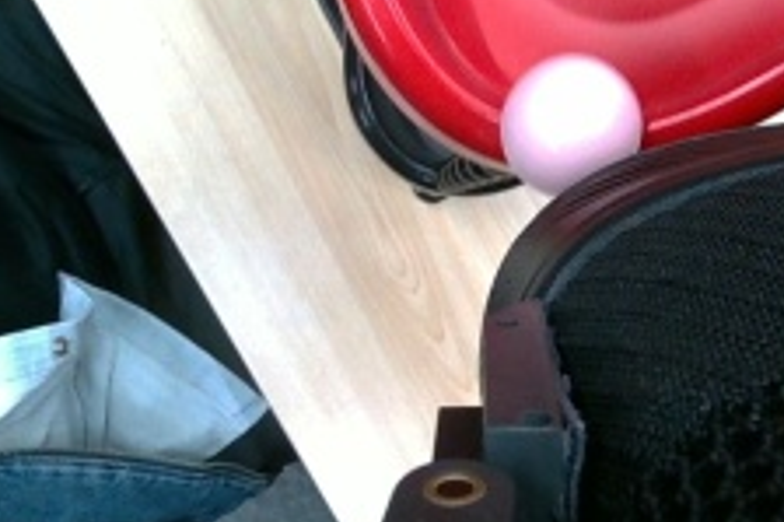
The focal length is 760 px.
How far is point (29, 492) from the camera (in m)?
0.464
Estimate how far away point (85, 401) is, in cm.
50.2
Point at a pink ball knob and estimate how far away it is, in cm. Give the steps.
Position in the image: (568, 113)
Opposite edges: (505, 151), (629, 86)
Apparent size = sqrt((629 - 505)^2 + (151 - 86)^2) = 140 px
Real size ≈ 3.0 cm
Depth = focal length * real size / apparent size = 760 * 3.0 / 140 = 16.3 cm
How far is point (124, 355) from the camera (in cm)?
51.3
